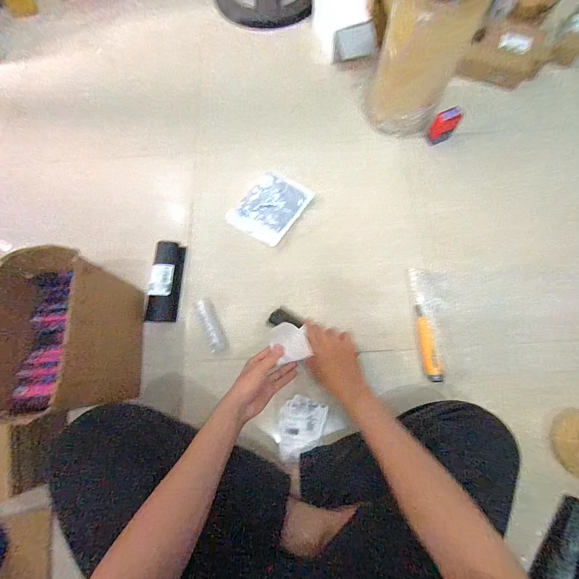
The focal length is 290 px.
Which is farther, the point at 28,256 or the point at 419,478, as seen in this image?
the point at 28,256

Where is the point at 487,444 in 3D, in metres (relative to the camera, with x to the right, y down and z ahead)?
(0.311, 0.244, 0.452)

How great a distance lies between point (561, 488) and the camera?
1.813 ft

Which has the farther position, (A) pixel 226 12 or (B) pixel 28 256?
(A) pixel 226 12

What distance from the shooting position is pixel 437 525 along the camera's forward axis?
1.113 ft

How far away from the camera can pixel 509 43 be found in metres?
0.820

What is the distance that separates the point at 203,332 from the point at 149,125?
0.716 m

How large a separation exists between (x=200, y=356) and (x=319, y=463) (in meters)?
0.327

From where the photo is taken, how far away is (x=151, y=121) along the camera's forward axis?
92.0 centimetres

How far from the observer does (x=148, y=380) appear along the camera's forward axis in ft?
2.133

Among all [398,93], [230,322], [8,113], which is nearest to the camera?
[230,322]

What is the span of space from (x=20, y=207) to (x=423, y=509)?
1229 mm

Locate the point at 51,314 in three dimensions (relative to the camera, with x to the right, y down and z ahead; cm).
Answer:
(-47.3, 5.0, 57.0)

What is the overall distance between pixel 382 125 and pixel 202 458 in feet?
2.961

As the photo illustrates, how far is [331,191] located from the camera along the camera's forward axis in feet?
2.654

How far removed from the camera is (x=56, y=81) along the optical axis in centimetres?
99.9

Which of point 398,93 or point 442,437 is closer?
point 442,437

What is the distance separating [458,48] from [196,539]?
106.9 centimetres

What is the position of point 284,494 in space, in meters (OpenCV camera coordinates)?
(-0.008, 0.352, 0.493)

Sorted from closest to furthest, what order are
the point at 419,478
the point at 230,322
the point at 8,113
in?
the point at 419,478 → the point at 230,322 → the point at 8,113

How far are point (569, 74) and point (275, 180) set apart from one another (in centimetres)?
94.5

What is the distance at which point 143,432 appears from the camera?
0.552 metres

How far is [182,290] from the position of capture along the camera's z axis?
0.708 m
